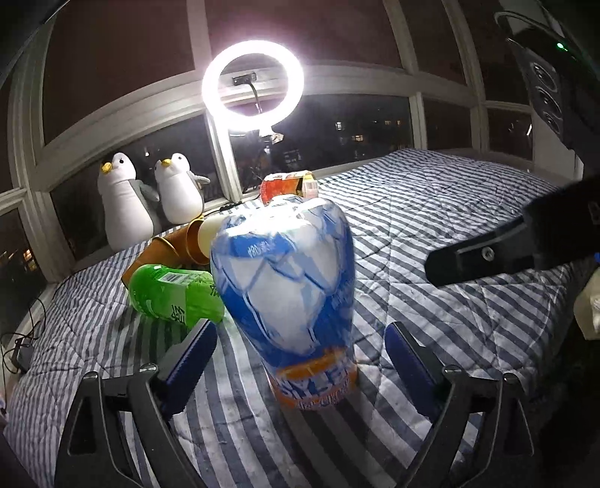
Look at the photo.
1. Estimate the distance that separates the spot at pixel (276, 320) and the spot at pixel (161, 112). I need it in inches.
27.6in.
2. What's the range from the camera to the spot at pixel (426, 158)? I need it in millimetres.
648mm.
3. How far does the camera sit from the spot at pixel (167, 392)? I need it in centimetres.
6.1cm.
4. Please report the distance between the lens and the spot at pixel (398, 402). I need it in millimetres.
123mm.
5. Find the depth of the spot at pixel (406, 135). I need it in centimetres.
91.9cm.
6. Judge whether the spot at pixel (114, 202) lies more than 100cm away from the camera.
No.
